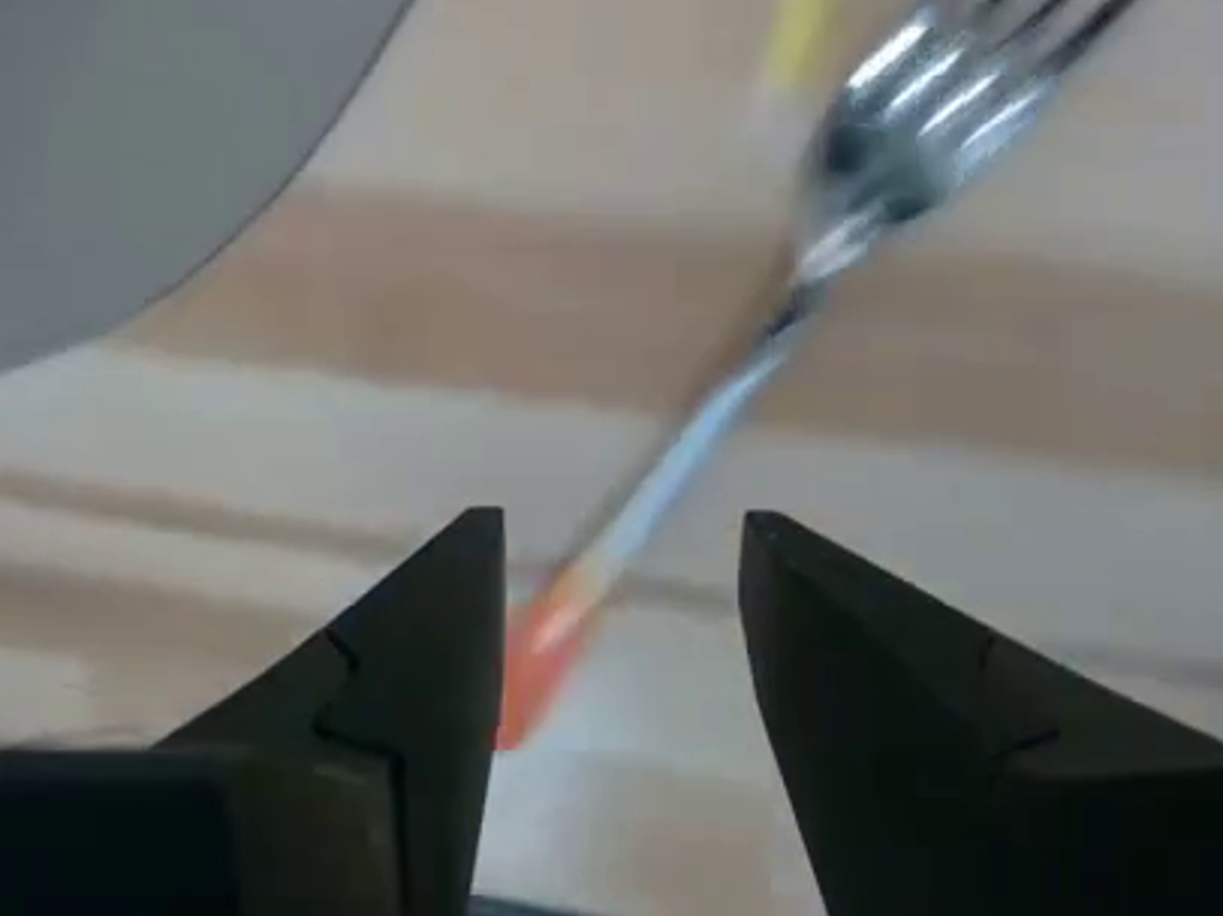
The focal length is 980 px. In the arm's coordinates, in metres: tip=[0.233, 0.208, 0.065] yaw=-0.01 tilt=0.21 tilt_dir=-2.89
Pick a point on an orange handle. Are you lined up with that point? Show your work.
Orange handle: pixel (543, 649)
Spot straight below the gripper: (676, 321)
Gap right in the picture ≈ -0.024 m
Gap up in the picture ≈ -0.078 m
Picture right, in the arm's axes = (cos(yaw), sin(yaw)) = (cos(-0.01), sin(-0.01)) = (1.000, -0.010)
Picture up, in the arm's axes = (-sin(yaw), cos(yaw)) = (0.010, 1.000)
Move = gap right * picture right + gap up * picture up = -0.024 * (1.000, -0.010) + (-0.078) * (0.010, 1.000) = (-0.025, -0.078) m
New position = tip + move = (0.233, 0.208) + (-0.025, -0.078) = (0.208, 0.130) m
Distance to move = sqrt((-0.025)^2 + (-0.078)^2) = 0.082 m
Lined up (within 0.02 m)? 0.082 >= 0.02, so no
